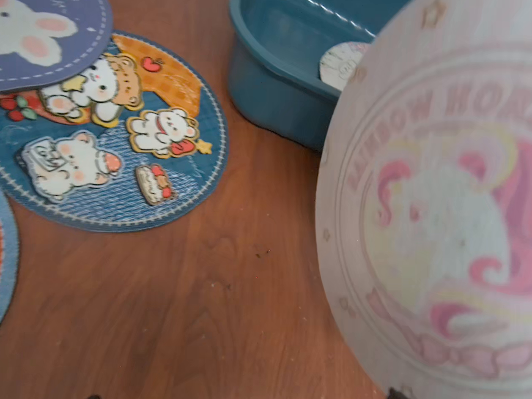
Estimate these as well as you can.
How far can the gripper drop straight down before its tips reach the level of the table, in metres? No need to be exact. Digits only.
0.09

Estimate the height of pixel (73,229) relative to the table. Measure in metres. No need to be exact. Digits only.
0.00

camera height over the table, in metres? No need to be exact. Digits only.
0.19

